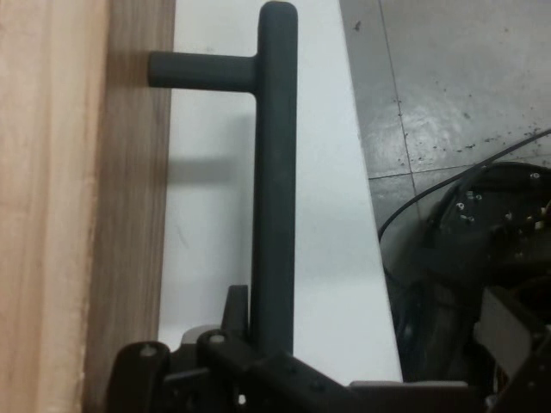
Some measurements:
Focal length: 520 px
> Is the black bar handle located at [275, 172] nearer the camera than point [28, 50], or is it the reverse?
point [28, 50]
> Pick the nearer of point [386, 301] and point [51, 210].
point [51, 210]
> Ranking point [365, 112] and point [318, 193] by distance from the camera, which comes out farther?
point [365, 112]
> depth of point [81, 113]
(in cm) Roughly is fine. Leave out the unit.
13
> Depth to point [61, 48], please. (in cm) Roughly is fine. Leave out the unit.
13
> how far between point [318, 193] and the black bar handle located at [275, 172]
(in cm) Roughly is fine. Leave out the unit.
8
